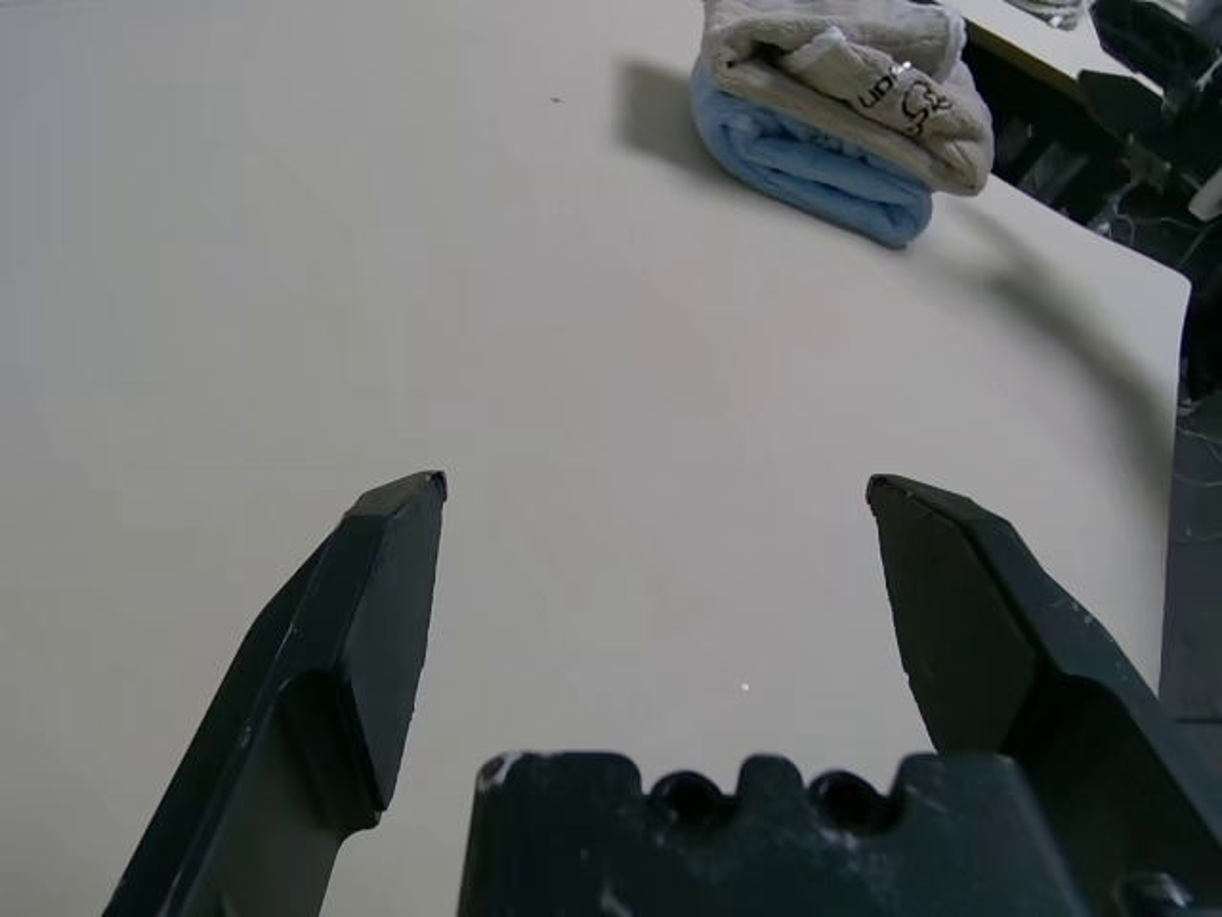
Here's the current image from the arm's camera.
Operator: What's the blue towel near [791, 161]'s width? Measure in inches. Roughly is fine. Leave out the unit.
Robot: 2
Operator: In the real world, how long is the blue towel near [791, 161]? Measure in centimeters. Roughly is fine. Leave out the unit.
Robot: 16
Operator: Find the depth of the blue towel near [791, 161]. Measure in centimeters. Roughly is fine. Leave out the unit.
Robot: 43
